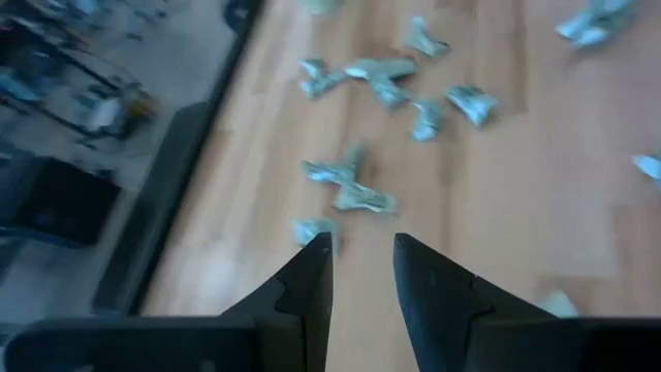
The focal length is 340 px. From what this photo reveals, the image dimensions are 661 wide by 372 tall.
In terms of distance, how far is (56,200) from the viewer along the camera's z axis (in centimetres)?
212.8

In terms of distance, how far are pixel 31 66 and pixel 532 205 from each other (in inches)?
153.99

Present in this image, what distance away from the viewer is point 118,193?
8.067ft

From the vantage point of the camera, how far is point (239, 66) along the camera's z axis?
53.5 centimetres

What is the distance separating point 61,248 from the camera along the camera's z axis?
253.1cm

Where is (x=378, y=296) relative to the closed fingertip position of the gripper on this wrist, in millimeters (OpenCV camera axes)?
(25, 64, 150)

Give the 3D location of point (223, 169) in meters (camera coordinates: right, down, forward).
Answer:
(-0.143, -0.025, 0.436)

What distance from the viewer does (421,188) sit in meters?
0.28

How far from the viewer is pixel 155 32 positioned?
357.6cm

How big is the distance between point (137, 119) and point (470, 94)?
3197mm

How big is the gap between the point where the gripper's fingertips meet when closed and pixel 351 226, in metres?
0.19

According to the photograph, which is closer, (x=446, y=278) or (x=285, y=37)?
(x=446, y=278)

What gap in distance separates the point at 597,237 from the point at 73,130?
3.72 m

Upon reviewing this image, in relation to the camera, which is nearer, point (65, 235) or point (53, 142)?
point (65, 235)

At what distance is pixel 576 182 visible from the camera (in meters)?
0.22

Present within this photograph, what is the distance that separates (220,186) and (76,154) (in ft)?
11.01

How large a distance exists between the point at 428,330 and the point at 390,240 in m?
0.20

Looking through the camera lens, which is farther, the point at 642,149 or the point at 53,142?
the point at 53,142

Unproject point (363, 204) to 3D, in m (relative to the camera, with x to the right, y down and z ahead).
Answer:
(0.026, 0.013, 0.295)

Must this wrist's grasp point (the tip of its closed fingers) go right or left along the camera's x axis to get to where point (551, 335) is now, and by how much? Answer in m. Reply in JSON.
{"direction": "right", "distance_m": 0.016}

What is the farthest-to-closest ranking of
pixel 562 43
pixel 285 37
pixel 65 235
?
pixel 65 235
pixel 285 37
pixel 562 43

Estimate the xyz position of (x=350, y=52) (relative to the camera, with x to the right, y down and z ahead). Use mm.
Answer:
(21, -167, 409)

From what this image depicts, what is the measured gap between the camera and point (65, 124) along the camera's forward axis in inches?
115.79

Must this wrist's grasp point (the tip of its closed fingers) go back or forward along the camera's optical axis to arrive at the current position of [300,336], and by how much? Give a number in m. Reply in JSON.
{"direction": "back", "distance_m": 0.055}

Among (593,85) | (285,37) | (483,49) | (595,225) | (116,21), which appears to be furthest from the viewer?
(116,21)

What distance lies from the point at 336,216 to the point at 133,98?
3244 mm

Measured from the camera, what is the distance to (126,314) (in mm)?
387
